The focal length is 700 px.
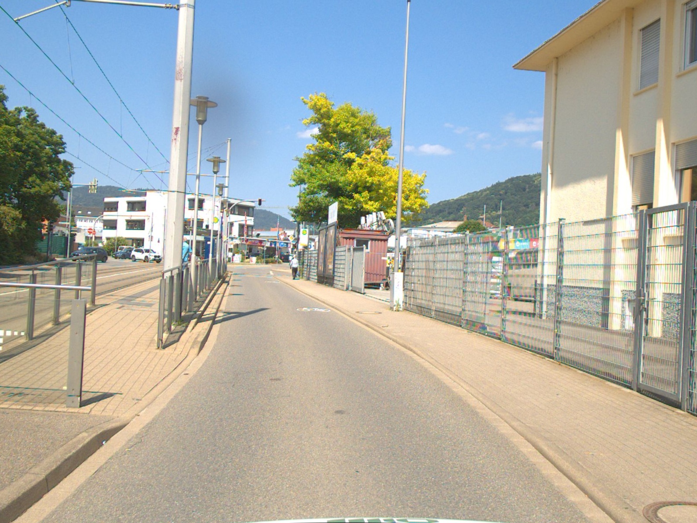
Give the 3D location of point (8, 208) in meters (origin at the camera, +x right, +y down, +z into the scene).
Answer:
(-23.16, -3.46, 47.71)

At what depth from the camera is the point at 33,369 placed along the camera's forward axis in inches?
328

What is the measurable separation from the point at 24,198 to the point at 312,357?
5025 cm

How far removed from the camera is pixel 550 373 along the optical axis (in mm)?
9576

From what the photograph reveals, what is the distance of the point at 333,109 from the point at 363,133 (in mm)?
4581

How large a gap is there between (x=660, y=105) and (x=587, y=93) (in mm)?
3683

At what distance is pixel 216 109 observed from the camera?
15.7 metres

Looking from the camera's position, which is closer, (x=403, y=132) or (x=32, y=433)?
(x=32, y=433)

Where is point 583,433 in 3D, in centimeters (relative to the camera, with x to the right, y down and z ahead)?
(209, 146, 629)

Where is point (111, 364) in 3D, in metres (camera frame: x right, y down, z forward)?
(-3.09, 1.28, 9.17)

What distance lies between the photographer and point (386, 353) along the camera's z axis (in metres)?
11.5

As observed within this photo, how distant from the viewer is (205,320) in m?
15.0

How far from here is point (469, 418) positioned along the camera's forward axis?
22.9ft

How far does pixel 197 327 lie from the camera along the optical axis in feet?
44.1

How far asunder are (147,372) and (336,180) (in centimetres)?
4321

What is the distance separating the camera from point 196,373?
30.0ft

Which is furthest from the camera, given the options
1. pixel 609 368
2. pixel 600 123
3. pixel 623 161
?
pixel 600 123

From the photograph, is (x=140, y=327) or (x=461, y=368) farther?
(x=140, y=327)

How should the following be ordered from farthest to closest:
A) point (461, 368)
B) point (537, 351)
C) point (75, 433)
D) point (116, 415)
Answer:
point (537, 351), point (461, 368), point (116, 415), point (75, 433)

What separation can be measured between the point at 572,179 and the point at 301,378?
12.4 meters

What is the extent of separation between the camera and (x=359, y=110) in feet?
187

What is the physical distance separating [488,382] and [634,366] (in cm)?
176
